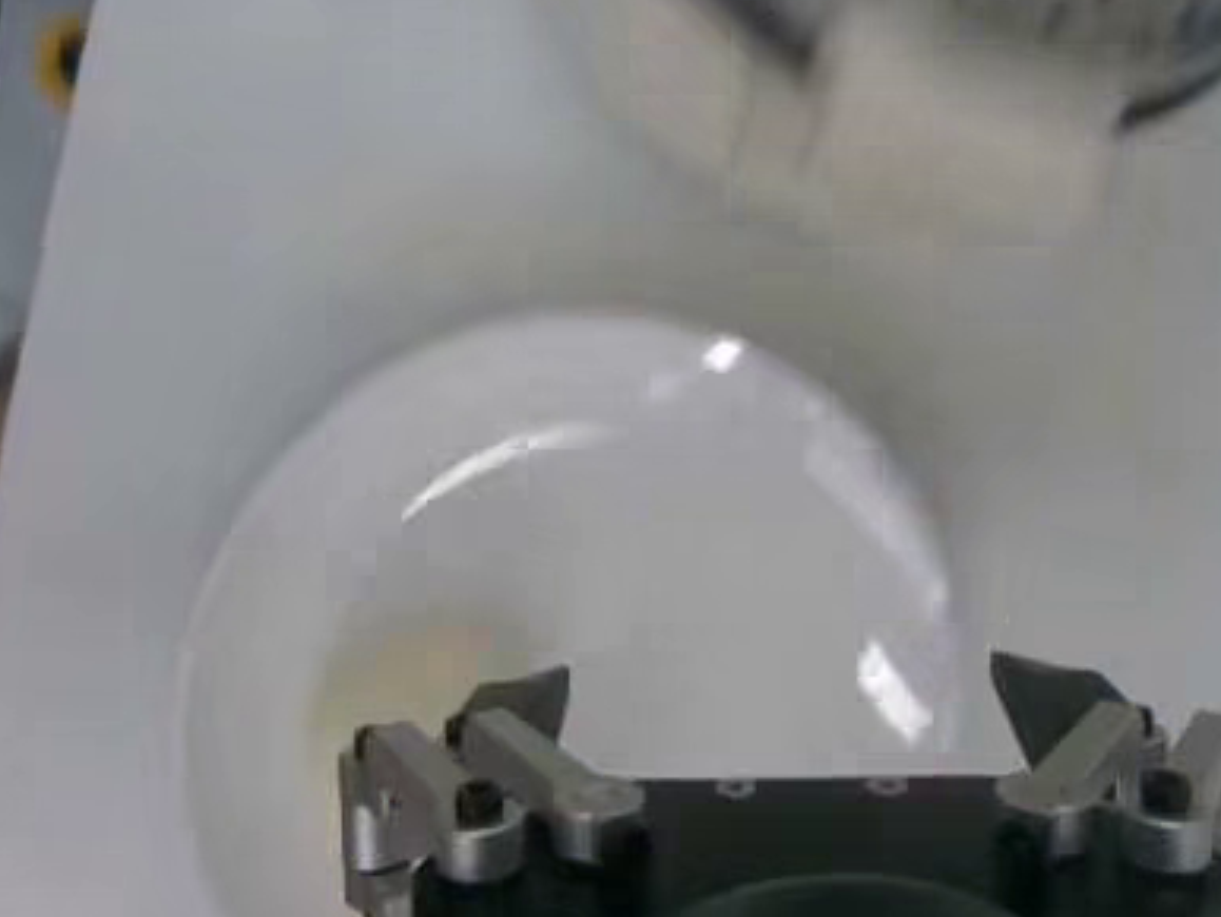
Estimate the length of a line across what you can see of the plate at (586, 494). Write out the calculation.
Real span ~ 30.0 cm
Edges: (180, 766), (896, 469)
Span in pixels = sqrt((896 - 180)**2 + (766 - 469)**2) = 775 px
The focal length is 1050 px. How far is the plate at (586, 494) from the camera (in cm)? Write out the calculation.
Depth = focal length * real span / span in pixels = 1050 * 30.0 / 775 = 40.6 cm
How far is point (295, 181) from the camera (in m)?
0.41
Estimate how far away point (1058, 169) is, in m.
0.28
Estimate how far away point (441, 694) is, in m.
0.42
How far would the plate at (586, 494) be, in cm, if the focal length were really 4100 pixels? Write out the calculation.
Depth = focal length * real span / span in pixels = 4100 * 30.0 / 775 = 158.7 cm
